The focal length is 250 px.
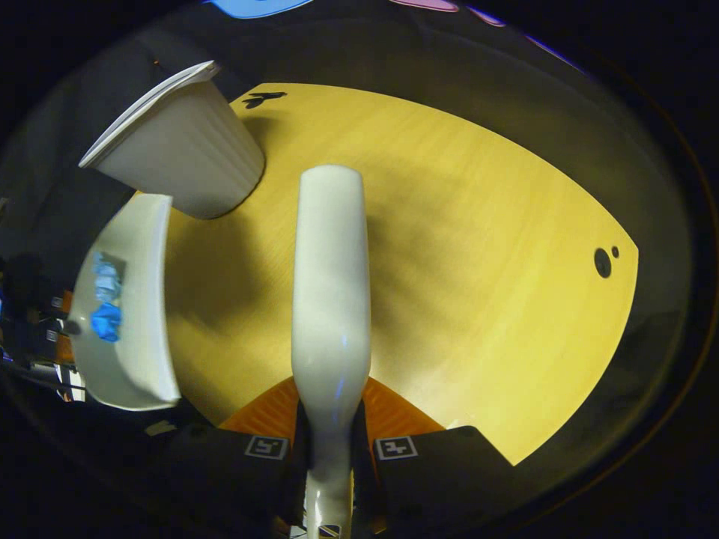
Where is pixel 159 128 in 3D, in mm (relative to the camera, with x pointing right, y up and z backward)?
(-203, 177, -140)

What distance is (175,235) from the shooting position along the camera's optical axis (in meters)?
0.35

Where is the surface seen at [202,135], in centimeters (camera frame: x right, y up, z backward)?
(-18.4, 19.2, -20.1)

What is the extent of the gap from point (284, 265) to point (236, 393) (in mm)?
223

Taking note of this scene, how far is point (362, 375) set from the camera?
9.6cm

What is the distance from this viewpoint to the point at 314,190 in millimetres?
113

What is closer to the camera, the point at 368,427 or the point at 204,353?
the point at 368,427

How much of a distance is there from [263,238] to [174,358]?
0.932 ft

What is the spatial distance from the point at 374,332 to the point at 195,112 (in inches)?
14.30

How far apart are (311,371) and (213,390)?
1.015ft

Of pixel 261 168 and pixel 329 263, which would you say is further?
pixel 261 168

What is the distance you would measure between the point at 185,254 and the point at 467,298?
439 millimetres

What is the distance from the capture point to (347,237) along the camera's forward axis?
0.353ft

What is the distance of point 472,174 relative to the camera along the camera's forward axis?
29.7 centimetres

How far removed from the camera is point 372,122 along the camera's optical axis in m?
0.34

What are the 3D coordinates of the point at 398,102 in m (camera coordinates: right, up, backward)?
(0.090, 0.365, -0.351)

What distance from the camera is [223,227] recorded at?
333 millimetres

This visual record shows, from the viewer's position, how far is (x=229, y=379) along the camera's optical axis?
272 millimetres

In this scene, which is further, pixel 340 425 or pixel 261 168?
pixel 261 168

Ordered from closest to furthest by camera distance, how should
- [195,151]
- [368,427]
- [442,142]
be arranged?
[368,427] → [195,151] → [442,142]

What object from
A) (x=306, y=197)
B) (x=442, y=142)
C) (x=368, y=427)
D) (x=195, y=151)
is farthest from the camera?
(x=442, y=142)

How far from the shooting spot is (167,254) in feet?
1.12

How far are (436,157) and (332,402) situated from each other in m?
0.36
